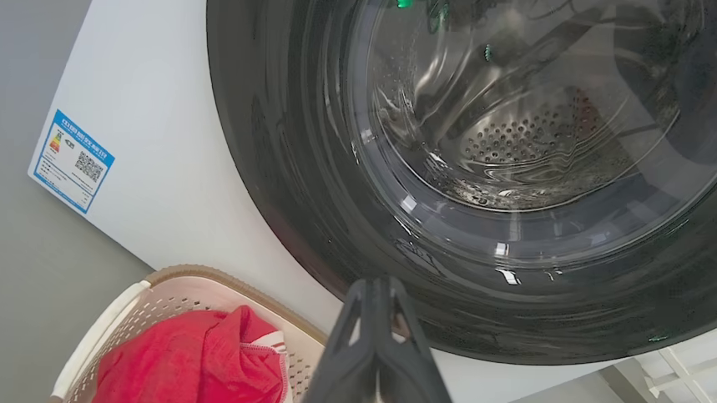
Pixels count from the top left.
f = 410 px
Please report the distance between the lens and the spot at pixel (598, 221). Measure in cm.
It's roughly 34.7 cm from the lens.
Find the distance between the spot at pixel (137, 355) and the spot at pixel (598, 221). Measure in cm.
Close to 40.9 cm.
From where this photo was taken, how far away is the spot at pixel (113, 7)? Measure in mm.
Roughly 322 mm.
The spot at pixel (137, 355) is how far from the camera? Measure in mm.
344 mm, roughly.
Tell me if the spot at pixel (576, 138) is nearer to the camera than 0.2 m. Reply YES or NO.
NO
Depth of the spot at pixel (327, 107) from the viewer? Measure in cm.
31.6 cm or so.
